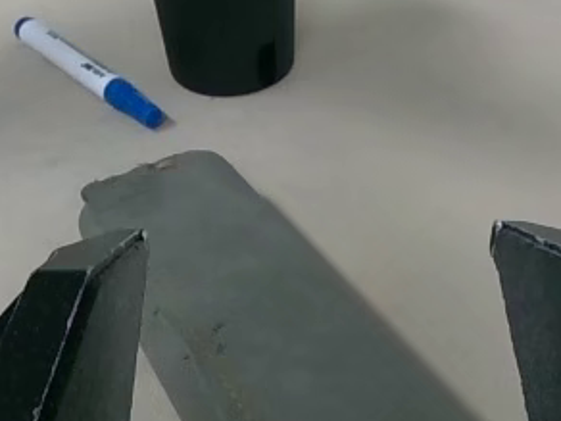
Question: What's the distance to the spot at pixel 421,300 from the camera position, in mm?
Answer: 234 millimeters

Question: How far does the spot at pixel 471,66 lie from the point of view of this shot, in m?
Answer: 0.338 meters

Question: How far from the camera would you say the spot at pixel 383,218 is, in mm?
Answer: 262 millimeters

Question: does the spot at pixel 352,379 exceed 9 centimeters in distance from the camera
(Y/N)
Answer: Y

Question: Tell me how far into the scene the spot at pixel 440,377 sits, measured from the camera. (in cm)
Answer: 21.1 centimeters

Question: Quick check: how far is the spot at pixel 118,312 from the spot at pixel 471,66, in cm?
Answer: 28.4 centimeters

